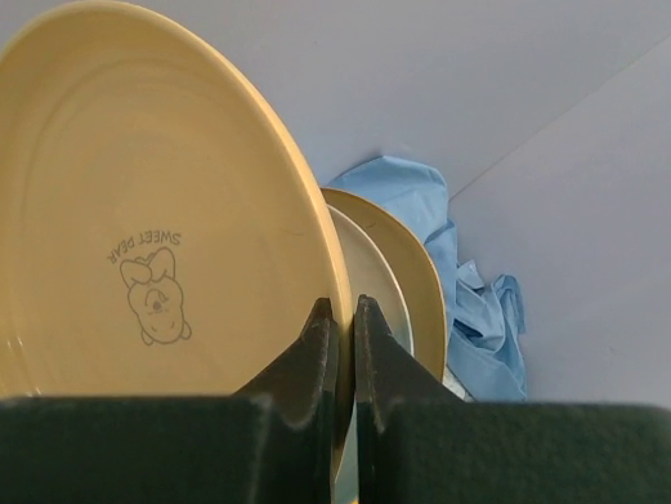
> If I'm looking through this camera, how far away is point (x=21, y=337)?
Point (x=21, y=337) sits about 0.223 meters away.
> Depth reading at point (x=348, y=237)?
I'd estimate 0.285 meters.
> is the camera less than 2 meters away from point (x=595, y=93)
yes
